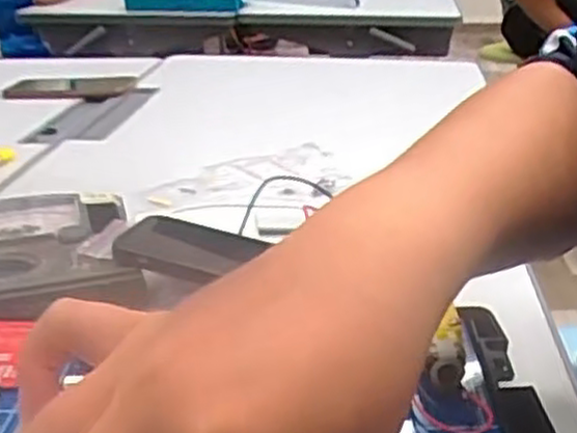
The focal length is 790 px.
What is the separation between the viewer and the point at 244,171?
2.441 feet

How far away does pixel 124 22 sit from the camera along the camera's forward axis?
1682mm

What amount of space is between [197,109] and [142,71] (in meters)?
0.095

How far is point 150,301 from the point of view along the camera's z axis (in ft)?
1.676

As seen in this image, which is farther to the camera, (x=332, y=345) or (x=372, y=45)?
(x=372, y=45)

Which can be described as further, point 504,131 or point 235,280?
point 504,131

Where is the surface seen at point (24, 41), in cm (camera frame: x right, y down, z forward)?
(-63.2, -42.0, 199.2)

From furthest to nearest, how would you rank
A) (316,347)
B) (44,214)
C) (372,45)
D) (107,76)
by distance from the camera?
(372,45), (107,76), (44,214), (316,347)

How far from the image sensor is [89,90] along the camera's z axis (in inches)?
41.67

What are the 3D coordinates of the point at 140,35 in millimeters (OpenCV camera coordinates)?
(-307, -377, 1716)

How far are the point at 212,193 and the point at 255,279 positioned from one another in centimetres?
46.4

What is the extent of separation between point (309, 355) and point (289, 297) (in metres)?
0.020

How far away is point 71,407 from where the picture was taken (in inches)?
8.75

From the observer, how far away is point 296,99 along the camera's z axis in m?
1.257

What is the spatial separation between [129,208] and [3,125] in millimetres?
447

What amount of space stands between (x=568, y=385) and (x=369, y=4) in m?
1.302

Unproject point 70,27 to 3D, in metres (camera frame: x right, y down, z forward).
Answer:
(-0.443, -0.384, 1.682)

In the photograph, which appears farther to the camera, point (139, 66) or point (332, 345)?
point (139, 66)

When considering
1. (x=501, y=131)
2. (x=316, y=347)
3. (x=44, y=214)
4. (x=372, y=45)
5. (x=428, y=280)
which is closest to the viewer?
(x=316, y=347)

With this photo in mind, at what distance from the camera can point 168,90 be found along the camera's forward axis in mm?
1050

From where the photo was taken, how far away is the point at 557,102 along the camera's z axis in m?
0.326

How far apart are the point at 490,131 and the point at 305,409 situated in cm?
15.7

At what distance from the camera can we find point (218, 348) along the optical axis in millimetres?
206
